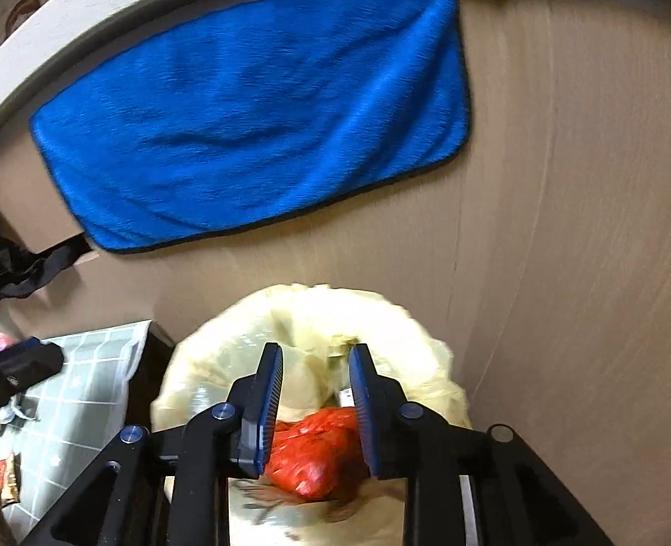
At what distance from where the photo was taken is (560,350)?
225 mm

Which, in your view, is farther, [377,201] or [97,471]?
[377,201]

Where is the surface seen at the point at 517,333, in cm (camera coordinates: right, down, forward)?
(20.7, 6.7, 29.8)

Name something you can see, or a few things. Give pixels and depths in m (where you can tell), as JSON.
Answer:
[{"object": "pale yellow bag", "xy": [236, 350], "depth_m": 0.248}, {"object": "crumpled red wrapper", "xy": [316, 454]}]

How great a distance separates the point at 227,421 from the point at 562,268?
266 millimetres

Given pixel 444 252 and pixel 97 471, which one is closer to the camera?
pixel 97 471

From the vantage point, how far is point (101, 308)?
10.88 inches

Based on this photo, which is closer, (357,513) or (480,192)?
(357,513)

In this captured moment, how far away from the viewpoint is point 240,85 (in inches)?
6.74

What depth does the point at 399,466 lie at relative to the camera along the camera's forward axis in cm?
6.5

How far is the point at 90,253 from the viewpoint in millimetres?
242

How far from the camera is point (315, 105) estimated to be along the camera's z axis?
192 millimetres

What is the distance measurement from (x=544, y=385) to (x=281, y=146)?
0.334 meters

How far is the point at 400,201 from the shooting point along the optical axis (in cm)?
26.2

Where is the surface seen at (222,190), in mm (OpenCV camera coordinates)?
(-86, -63, 217)

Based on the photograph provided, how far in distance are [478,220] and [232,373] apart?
0.904ft

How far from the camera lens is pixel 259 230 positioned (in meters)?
0.256

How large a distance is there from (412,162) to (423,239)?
8.5 centimetres
